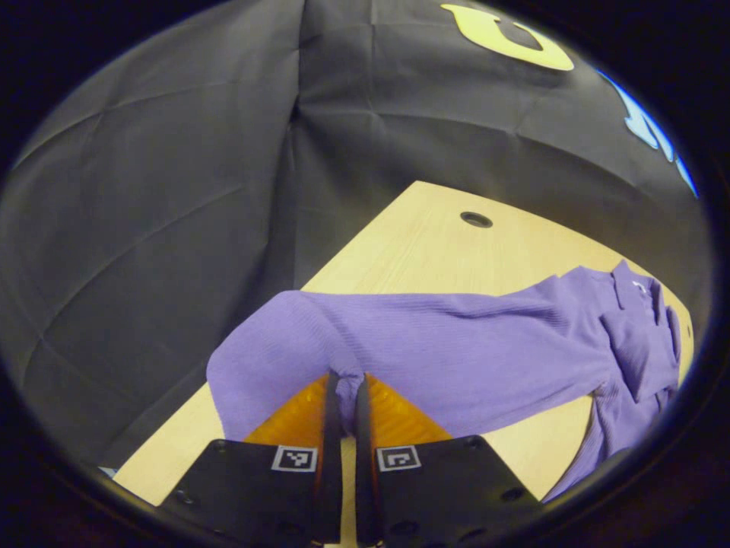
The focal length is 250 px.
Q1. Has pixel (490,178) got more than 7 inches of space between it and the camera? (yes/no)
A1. yes

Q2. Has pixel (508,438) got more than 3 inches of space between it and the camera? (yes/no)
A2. yes

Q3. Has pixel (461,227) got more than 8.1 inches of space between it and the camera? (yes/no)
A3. yes

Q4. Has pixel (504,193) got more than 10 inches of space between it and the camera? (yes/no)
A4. yes

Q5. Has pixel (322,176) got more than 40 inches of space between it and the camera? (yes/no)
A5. no

